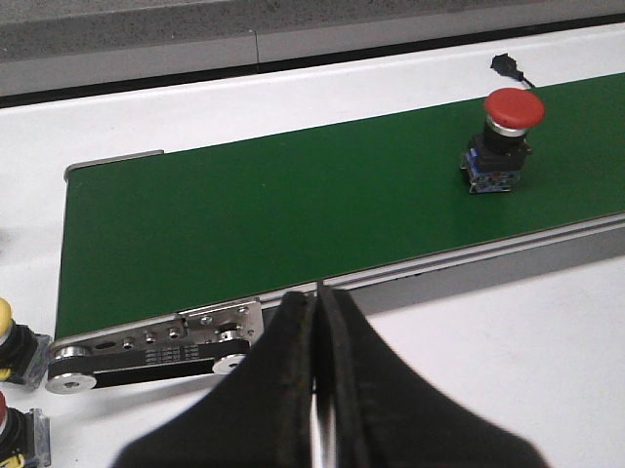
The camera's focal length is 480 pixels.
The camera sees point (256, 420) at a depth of 2.5 in.
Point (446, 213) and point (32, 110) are 18.1 in apart.
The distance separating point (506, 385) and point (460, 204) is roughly 5.3 in.
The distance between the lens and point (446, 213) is 14.0 in.
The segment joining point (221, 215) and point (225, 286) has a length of 2.4 in.
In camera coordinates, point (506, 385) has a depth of 13.6 in.
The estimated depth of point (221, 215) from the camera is 14.1 in.
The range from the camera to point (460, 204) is 14.2 in.
